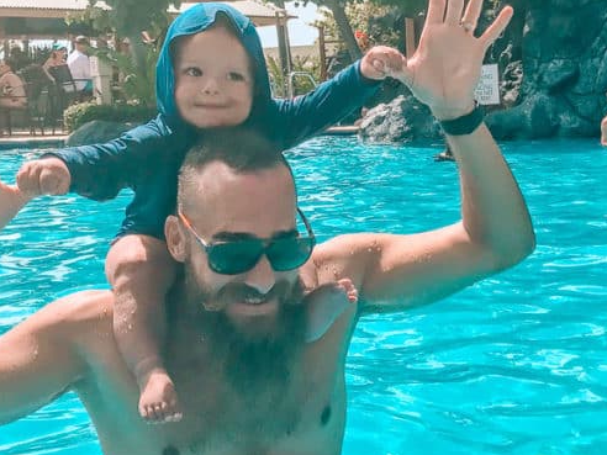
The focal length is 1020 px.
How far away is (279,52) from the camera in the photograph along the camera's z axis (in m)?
30.8

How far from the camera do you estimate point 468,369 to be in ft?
16.6

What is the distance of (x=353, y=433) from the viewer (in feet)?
14.2

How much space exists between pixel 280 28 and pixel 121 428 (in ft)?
88.5

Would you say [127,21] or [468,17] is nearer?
[468,17]

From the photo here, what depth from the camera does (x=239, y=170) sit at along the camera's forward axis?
6.96 ft

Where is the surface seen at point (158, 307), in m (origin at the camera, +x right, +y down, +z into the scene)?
(-0.30, 0.17, 2.23)

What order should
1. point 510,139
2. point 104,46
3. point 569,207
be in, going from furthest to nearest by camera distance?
point 104,46 → point 510,139 → point 569,207

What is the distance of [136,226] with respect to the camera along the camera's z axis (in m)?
2.54

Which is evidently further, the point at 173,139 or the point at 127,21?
the point at 127,21

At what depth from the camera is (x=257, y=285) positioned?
213 centimetres

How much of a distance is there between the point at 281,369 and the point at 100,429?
456mm

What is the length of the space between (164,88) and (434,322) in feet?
12.4

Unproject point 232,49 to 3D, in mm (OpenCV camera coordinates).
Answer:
(-165, -417, 2410)

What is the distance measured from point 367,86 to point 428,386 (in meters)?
2.46

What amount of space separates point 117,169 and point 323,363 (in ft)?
2.27

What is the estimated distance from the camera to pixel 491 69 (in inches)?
595

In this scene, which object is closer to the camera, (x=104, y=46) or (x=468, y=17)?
(x=468, y=17)

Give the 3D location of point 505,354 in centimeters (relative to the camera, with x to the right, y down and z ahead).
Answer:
(104, 66, 523)

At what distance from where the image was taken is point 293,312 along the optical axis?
223 centimetres

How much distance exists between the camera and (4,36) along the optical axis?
84.7 ft

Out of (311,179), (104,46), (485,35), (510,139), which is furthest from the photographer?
(104,46)

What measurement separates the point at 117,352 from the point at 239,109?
0.62 meters
